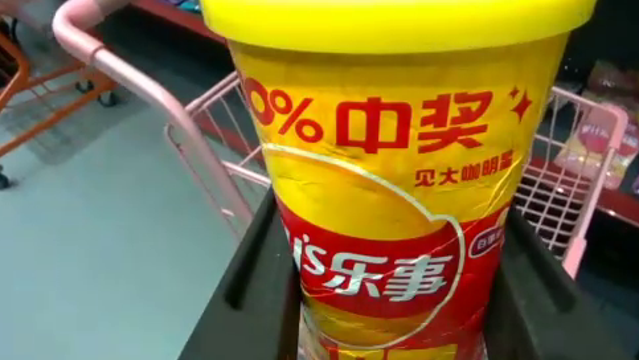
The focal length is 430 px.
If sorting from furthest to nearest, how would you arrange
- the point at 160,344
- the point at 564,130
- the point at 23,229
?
the point at 23,229, the point at 160,344, the point at 564,130

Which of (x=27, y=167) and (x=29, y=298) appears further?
(x=27, y=167)

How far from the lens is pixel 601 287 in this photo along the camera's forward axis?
0.99 metres

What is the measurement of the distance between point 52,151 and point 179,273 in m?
0.90

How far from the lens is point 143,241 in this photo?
4.679 ft

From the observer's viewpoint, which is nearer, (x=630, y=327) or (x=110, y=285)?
(x=630, y=327)

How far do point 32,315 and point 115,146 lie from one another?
27.69 inches

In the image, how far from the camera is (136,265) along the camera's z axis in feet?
4.50

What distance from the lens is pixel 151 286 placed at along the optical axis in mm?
1309

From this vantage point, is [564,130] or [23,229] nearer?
[564,130]

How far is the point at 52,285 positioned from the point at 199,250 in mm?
464

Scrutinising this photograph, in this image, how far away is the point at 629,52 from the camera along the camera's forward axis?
32.43 inches

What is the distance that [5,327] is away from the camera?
4.255 ft

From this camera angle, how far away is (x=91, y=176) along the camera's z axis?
168.1 cm

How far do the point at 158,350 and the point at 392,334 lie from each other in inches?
48.84

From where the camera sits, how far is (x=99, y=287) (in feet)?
4.39

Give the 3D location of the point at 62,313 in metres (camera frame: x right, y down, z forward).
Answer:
(-0.748, 0.390, 1.297)

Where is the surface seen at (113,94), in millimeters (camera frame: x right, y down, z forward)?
(-908, -374, 1987)

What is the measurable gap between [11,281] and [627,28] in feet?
5.85

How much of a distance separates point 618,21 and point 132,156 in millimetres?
1593

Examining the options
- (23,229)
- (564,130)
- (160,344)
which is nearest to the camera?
(564,130)

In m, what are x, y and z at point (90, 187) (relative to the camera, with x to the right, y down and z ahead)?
(-0.837, 0.029, 1.643)

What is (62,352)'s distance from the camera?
1209mm
